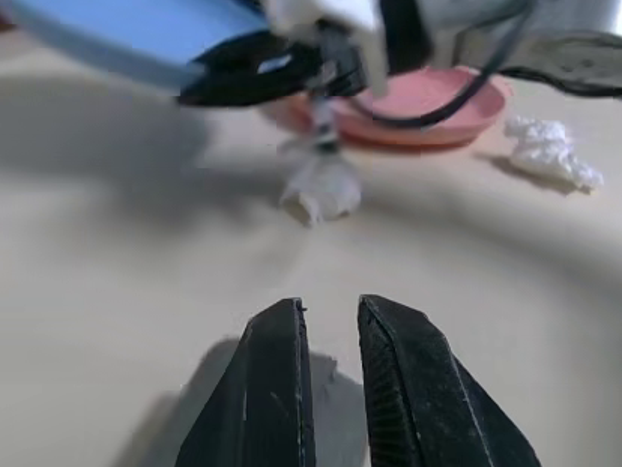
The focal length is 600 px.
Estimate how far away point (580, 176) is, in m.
0.420
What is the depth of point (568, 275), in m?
0.331
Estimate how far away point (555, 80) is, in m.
0.301
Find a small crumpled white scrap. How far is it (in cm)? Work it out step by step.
Position in the image: (553, 152)
Edges: (544, 179), (564, 125)
Size in the image = sqrt((564 - 544)^2 + (179 - 125)^2) = 58 px
Physical size: about 4.3 cm
Depth = focal length * physical size / size in the image = 600 * 4.3 / 58 = 44.5 cm
